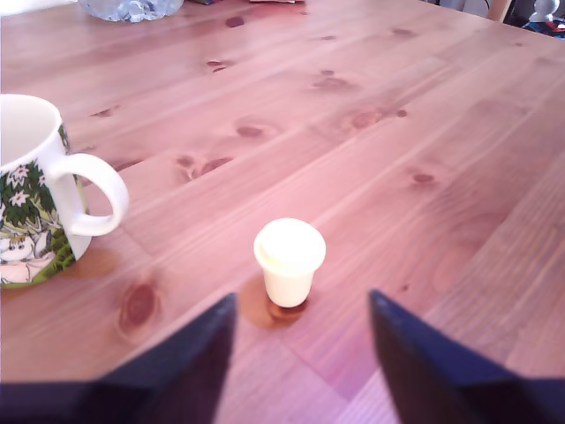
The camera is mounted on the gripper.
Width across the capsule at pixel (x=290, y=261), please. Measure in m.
0.034 m
